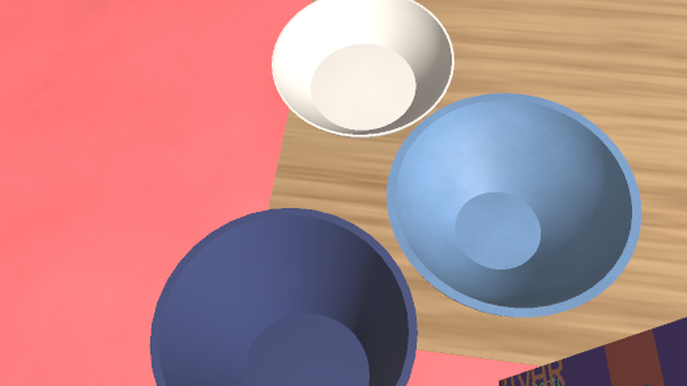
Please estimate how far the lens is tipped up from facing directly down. 28 deg.
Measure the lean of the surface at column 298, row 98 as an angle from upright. 39 deg.
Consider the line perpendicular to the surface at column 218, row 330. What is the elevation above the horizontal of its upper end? 10 deg.
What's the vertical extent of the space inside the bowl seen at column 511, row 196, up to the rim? 35 mm.
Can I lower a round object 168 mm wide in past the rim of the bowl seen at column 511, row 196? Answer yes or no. No.
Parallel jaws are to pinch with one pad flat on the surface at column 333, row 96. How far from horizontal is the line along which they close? 90 deg.
